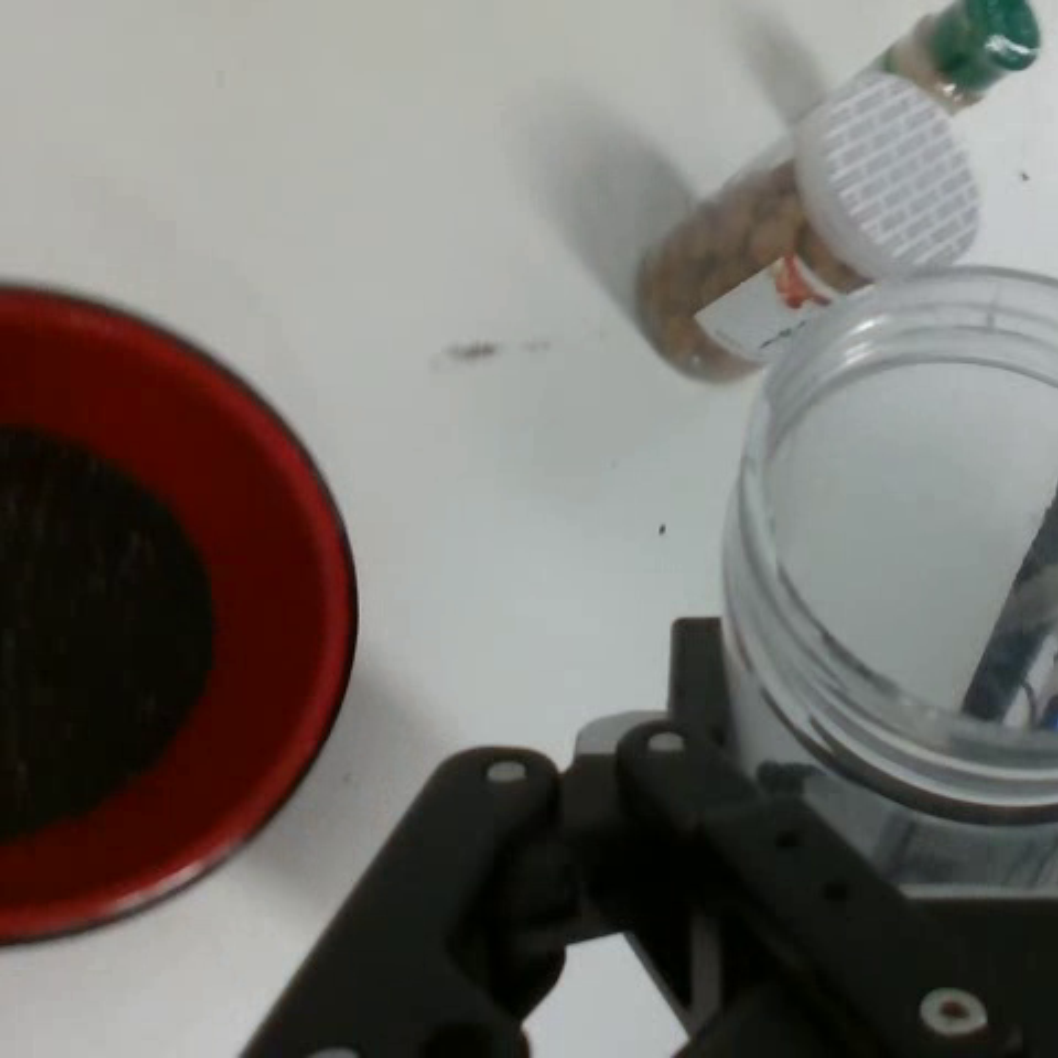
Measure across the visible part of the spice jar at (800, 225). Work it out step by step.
Real size ≈ 13.0 cm
Opposite edges: (639, 314), (957, 141)
Size in pixels = √((957 − 639)² + (314 − 141)²) = 362 px
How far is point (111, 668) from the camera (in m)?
0.348
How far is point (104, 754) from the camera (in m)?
0.344
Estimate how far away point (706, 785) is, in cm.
13.5
